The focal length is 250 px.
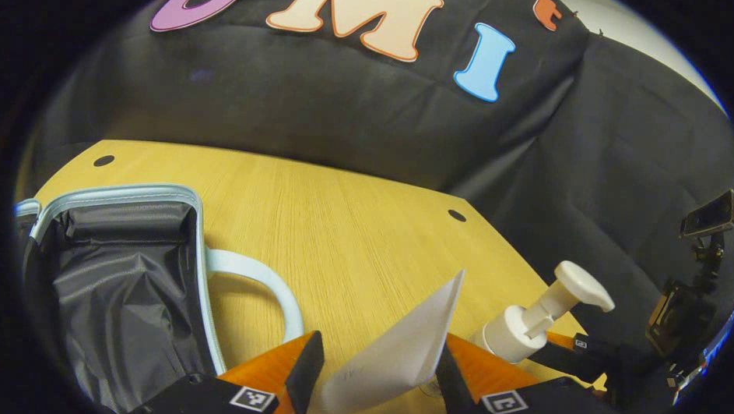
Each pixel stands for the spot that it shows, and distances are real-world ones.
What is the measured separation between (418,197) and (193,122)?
593 millimetres

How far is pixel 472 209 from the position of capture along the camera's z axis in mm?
728

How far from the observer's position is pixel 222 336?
163 mm

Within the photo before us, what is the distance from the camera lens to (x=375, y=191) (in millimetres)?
569

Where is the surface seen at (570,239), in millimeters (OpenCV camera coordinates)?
(570, 84, 525)

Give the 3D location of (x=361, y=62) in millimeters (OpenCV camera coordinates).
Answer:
(-17, -351, 450)

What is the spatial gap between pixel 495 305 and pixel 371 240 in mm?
236

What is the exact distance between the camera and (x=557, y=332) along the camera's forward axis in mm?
293

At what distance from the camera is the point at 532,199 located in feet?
2.252

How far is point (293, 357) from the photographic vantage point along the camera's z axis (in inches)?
3.85

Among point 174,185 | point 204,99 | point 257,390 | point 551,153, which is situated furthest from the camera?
point 551,153

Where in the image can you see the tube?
(399, 354)

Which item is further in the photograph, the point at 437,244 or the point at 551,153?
the point at 551,153

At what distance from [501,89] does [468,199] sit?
419mm

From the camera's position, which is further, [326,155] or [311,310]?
[326,155]

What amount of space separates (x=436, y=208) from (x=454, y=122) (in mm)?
265

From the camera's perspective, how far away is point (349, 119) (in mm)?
532

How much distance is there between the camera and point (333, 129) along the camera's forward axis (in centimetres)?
53.7
